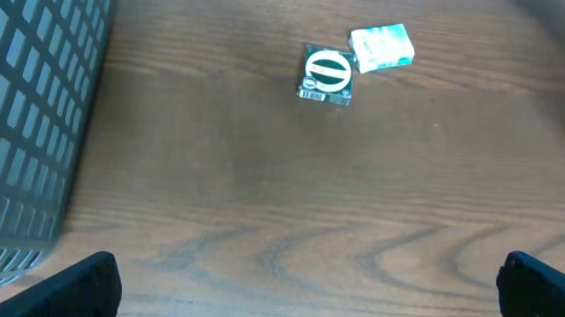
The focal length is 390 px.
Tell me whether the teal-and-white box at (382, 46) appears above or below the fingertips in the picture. above
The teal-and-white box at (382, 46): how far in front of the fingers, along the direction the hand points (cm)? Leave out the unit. 42
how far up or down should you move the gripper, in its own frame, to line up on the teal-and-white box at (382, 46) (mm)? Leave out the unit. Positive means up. -42
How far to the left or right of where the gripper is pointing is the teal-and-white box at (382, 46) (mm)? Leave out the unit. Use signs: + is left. -94
